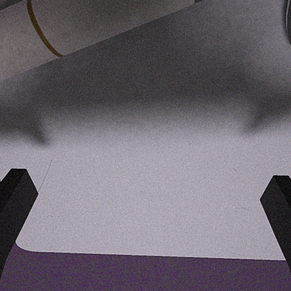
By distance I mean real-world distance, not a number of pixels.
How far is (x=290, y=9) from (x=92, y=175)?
0.12m

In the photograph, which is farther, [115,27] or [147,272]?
[147,272]

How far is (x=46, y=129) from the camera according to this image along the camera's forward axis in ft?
0.37

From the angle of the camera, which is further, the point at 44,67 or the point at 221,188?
the point at 221,188

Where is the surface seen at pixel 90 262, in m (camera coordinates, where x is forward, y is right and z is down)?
(0.224, -0.054, 0.117)

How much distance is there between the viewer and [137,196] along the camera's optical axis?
15.5cm

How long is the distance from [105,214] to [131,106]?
95 millimetres

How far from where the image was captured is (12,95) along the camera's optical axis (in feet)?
0.33

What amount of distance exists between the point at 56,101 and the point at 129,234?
5.18 inches

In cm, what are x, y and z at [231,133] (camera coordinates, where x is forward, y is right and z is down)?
(12.4, 4.7, -0.7)

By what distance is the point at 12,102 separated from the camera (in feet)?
0.34

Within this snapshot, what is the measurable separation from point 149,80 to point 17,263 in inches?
8.58

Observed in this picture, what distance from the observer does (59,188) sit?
0.14 metres

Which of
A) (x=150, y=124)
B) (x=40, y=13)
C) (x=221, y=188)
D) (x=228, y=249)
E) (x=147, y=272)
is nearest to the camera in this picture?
(x=40, y=13)

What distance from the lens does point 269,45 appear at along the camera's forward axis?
9.4 cm

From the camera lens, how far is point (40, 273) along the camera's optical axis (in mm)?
232

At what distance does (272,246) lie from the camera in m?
0.23
